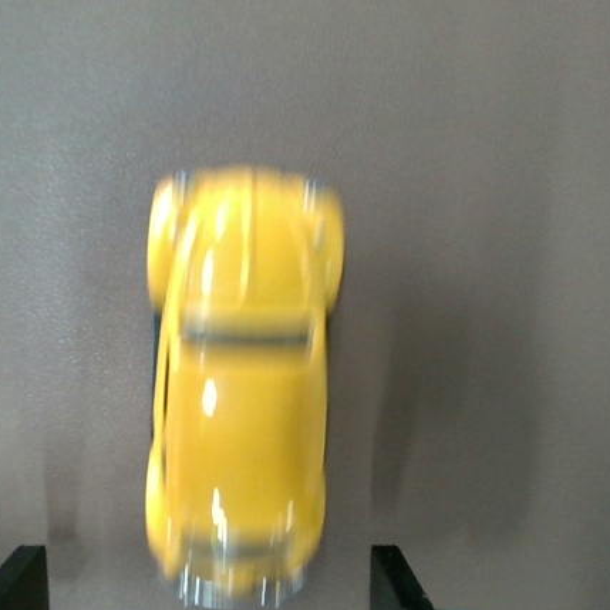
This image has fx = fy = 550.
1. What gripper opening do I need for the car?
[A] 4.1 cm [B] 7.2 cm
A
2. How big is the car along its longest side?
[A] 11.0 cm [B] 20.1 cm
A
